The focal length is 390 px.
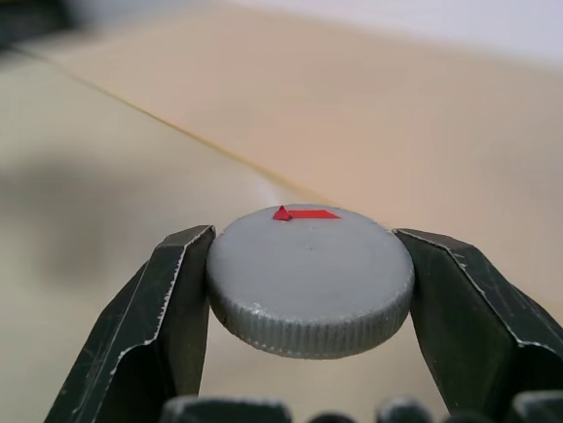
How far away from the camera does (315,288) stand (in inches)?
3.07

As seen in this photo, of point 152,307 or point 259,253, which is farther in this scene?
point 259,253

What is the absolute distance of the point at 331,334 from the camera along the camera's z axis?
70 mm

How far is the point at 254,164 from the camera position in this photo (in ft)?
1.152

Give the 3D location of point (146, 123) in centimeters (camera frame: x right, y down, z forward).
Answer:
(-15.2, -10.0, 42.8)

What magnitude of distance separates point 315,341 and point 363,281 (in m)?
0.017

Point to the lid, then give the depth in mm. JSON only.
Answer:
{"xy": [310, 279], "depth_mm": 81}

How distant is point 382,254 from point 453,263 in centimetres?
1.7

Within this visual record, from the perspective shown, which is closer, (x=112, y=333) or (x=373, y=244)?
(x=112, y=333)

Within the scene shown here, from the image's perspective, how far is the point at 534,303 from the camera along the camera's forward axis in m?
0.065

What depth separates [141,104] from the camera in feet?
1.517

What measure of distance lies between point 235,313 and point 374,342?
0.028 meters

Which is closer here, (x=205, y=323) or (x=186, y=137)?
(x=205, y=323)

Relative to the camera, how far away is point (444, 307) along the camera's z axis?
7.5cm

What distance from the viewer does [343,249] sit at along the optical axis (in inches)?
3.53

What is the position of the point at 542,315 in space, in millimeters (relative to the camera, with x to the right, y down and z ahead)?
(42, 17, 62)

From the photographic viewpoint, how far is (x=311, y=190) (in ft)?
1.039

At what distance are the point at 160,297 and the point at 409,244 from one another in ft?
0.192
